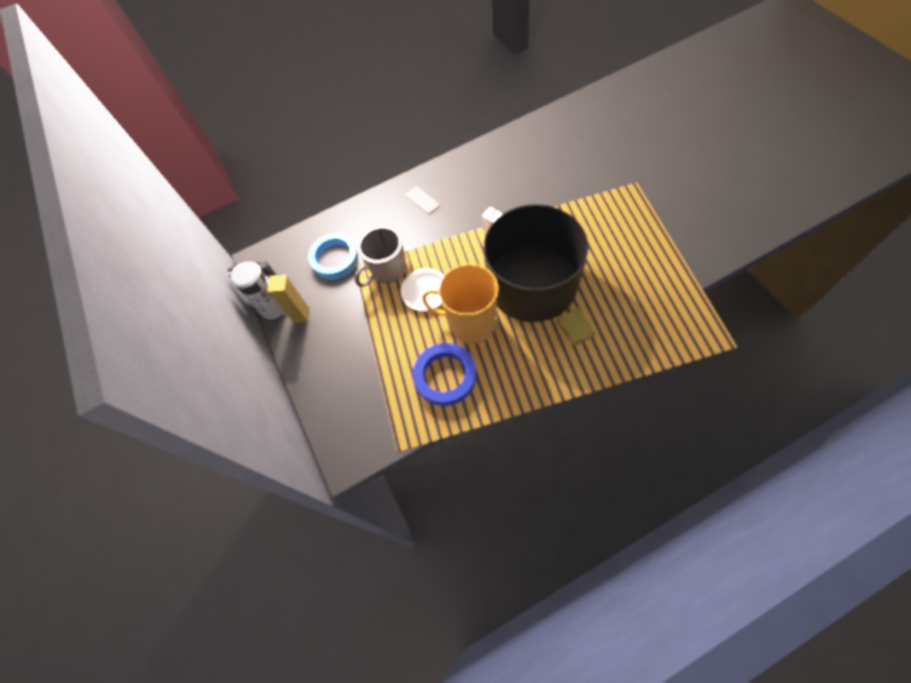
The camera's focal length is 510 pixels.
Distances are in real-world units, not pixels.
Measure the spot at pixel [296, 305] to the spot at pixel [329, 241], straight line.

0.18 m

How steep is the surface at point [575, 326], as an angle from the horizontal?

1 deg

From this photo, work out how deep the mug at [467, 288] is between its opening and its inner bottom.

0.12 m

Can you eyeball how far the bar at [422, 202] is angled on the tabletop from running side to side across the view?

47 deg

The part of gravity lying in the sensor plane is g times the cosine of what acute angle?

64 deg

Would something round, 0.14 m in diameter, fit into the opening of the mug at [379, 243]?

No

